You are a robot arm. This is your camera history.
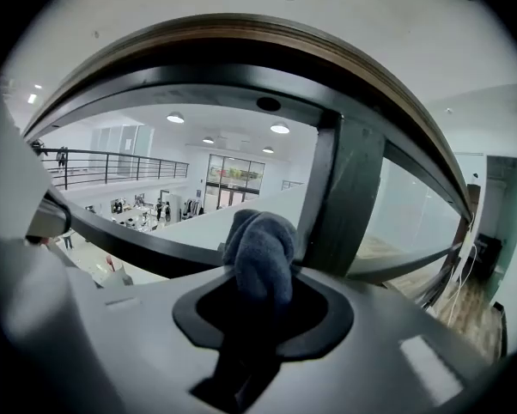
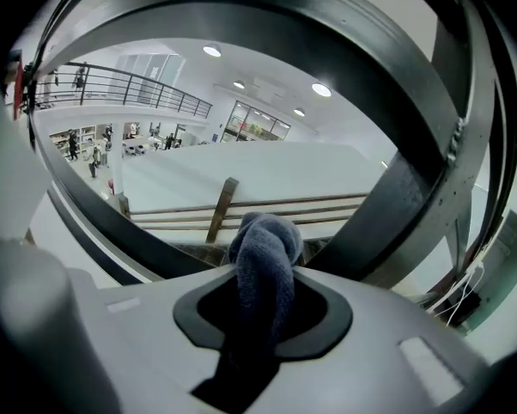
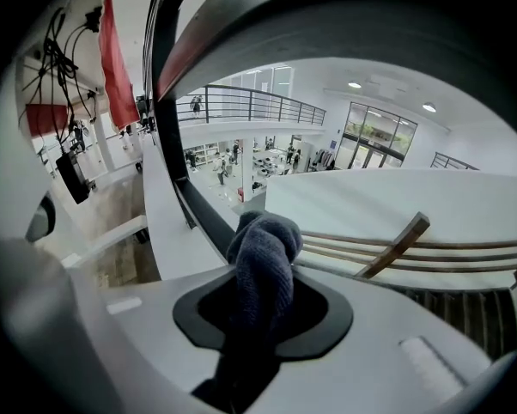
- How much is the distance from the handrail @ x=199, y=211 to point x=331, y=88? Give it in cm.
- 793 cm.
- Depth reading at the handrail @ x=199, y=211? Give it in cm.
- 19 cm.
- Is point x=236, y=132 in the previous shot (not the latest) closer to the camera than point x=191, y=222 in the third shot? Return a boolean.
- False
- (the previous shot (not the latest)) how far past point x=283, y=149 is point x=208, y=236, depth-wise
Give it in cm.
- 56 cm.
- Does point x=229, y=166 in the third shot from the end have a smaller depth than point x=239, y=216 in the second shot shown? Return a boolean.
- False
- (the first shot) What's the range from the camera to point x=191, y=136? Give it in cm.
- 625 cm.
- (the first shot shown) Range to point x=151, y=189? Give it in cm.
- 433 cm.
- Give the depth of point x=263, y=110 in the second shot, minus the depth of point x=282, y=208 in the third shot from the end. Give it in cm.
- 445 cm.
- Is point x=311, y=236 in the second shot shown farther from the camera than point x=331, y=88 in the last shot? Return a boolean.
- False
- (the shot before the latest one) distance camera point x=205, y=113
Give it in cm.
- 601 cm.
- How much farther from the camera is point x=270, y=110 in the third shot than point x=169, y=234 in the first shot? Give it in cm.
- 214 cm.
